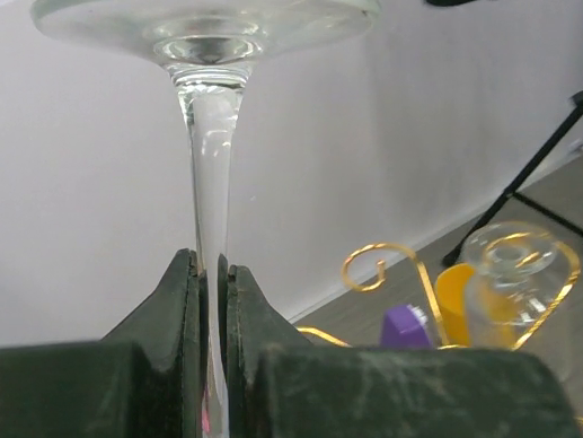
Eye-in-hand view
Which is closest to the camera between the spot at pixel (76, 103) and the spot at pixel (539, 250)? Answer: the spot at pixel (539, 250)
Determine the distance from the spot at pixel (176, 23) to the spot at pixel (539, 250). Answer in cm. Answer: about 32.3 centimeters
Which is at a greater distance from the camera, the spot at pixel (56, 60) or the spot at pixel (176, 23)? Answer: the spot at pixel (56, 60)
Which one's nearer, the spot at pixel (233, 168) or the spot at pixel (523, 62)? Answer: the spot at pixel (233, 168)
